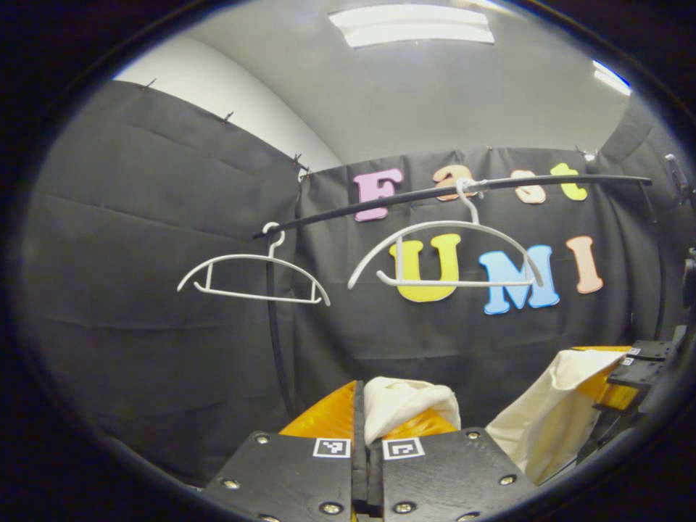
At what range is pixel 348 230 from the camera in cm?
115.1

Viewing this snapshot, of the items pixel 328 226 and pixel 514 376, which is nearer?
pixel 514 376

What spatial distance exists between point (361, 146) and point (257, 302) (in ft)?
10.310

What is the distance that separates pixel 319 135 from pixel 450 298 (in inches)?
130.57

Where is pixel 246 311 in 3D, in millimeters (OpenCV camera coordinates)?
(-435, 239, 897)

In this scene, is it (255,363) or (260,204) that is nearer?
(255,363)

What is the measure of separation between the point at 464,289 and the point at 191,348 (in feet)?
3.449

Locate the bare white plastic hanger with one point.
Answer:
[446,254]

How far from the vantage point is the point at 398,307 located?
903 mm

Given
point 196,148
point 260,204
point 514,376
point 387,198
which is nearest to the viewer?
point 387,198

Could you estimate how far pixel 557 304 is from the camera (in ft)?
2.001

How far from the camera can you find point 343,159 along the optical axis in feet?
11.567

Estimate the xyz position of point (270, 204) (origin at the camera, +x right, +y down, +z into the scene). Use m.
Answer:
(-0.441, -0.358, 1.221)

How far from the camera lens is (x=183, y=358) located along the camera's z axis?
0.589 metres

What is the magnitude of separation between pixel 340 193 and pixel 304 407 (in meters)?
1.346

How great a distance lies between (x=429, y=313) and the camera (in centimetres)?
84.6

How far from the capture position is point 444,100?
1.897 metres

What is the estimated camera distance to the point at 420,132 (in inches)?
101.13
